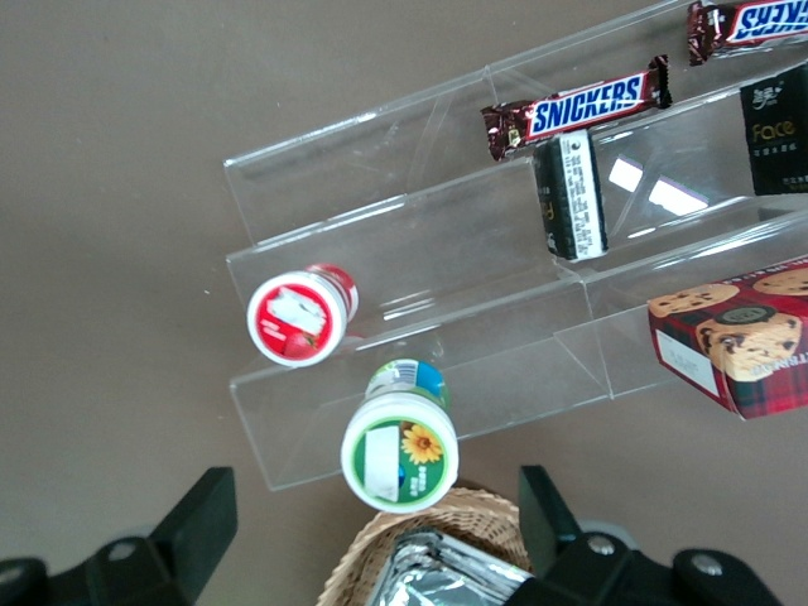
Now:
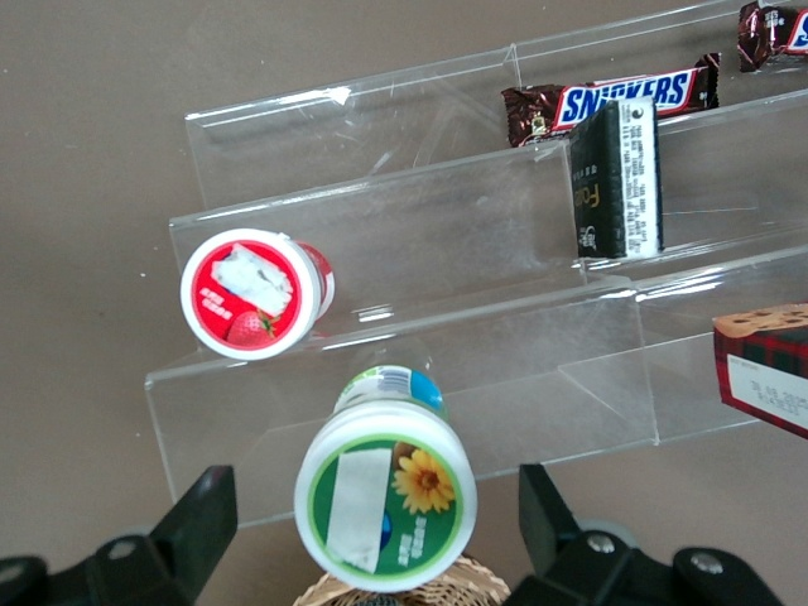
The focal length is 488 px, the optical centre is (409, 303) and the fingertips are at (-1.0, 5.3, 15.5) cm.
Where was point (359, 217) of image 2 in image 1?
[371, 238]
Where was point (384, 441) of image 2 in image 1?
[393, 421]
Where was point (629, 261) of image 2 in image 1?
[581, 261]
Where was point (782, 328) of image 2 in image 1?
[685, 311]
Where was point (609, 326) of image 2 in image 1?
[566, 313]
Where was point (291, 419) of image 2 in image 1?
[337, 397]
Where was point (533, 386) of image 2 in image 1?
[512, 364]
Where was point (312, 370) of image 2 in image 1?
[347, 366]
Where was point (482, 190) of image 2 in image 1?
[467, 205]
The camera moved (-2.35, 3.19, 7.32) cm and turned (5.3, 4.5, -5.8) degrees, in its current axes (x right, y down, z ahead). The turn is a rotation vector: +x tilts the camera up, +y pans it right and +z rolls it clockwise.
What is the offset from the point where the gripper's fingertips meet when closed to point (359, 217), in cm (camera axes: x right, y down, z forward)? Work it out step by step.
Match in image 1: (371, 238)
Lens distortion: small
With the camera's turn undone = (371, 238) rotated by (-5.3, -4.5, 5.8) degrees = (337, 278)
Disparity in y = 278 − 217 = 61 px
Pixels from centre = 278 − 303 = -25 px
Depth = (focal length × move down − pixels from centre × move ahead) / disparity = (488 × 3.19 − (-25) × 7.32) / 61 = (1556.72 − (-183)) / 61 = 1739.72 / 61 = 28.5 cm
Right of the camera = (x − centre x) × depth / focal length = (359 − 409) × 28.5 / 488 = -2.9 cm
Down from the camera = (y − centre y) × depth / focal length = (217 − 303) × 28.5 / 488 = -5.0 cm
From the fingertips = (right, down, depth) − fingertips = (-2.9, -5.0, 28.5) − (-1.0, 5.3, 15.5) = (-1.9, -10.3, 13.0) cm
Would closing now pinch that exact spot? no
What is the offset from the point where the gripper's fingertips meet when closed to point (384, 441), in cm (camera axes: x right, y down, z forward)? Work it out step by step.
Match in image 1: (393, 421)
Lens distortion: small
With the camera's turn undone = (393, 421) rotated by (-5.3, -4.5, 5.8) degrees = (339, 467)
Disparity in x = 339 − 384 = -45 px
Pixels from centre = 339 − 409 = -70 px
Depth = (focal length × move right − pixels from centre × move ahead) / disparity = (488 × (-2.35) − (-70) × 7.32) / (-45) = (-1146.8 − (-512.4)) / (-45) = -634.4 / (-45) = 14.1 cm
Right of the camera = (x − centre x) × depth / focal length = (384 − 409) × 14.1 / 488 = -0.7 cm
Down from the camera = (y − centre y) × depth / focal length = (441 − 303) × 14.1 / 488 = 4.0 cm
From the fingertips = (right, down, depth) − fingertips = (-0.7, 4.0, 14.1) − (-1.0, 5.3, 15.5) = (0.3, -1.3, -1.4) cm
Would closing now pinch that exact spot? maybe
